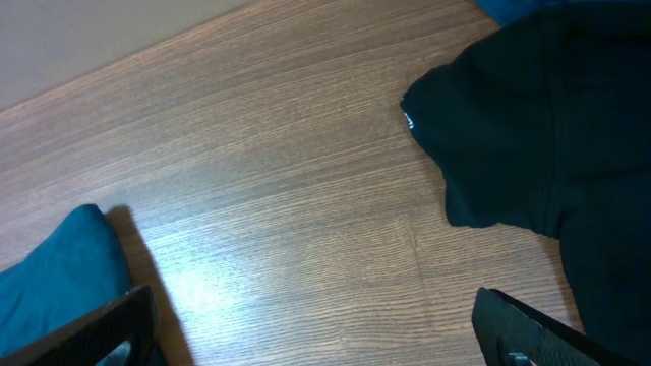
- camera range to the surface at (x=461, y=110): 272 mm
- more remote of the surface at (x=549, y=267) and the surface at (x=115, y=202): the surface at (x=115, y=202)
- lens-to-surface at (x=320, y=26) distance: 351 mm
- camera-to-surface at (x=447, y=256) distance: 269 mm
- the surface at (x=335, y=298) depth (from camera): 283 mm
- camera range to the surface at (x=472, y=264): 262 mm
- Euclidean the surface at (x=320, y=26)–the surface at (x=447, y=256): 262 mm
